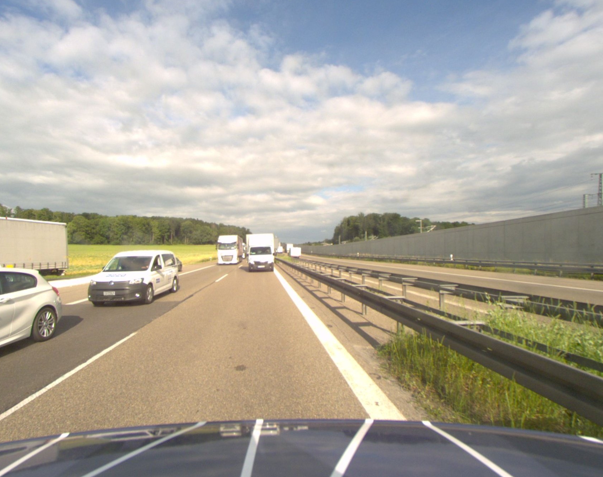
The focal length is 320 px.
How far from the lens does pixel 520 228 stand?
34532 millimetres

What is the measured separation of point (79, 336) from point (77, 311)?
3.62m

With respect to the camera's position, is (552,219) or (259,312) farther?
(552,219)

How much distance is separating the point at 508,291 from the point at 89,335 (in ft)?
50.6

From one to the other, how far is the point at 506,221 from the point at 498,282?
2125 cm

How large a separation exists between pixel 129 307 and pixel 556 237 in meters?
34.1

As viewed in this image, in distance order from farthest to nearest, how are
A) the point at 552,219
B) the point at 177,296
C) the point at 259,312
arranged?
the point at 552,219 > the point at 177,296 > the point at 259,312

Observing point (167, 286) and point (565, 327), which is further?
point (167, 286)

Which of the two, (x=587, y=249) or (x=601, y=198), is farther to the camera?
(x=601, y=198)

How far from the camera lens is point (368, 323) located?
24.6 feet

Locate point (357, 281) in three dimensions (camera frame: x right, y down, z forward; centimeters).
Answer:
(282, 236, 1810)

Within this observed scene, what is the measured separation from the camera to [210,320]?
7785 mm

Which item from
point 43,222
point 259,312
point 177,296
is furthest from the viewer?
point 43,222

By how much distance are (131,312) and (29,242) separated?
1520 centimetres

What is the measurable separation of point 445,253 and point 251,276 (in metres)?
33.1

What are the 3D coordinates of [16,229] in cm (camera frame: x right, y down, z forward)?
(-1708, -55, 1727)

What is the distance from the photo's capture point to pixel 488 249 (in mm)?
38698

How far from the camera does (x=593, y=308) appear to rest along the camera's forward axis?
10.4 meters

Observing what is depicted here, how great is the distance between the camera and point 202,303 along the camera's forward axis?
415 inches

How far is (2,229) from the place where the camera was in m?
16.5

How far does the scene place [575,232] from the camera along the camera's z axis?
29.0m

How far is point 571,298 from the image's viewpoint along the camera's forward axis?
12623 millimetres

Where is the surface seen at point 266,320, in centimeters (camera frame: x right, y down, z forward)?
(-90, 200, 773)
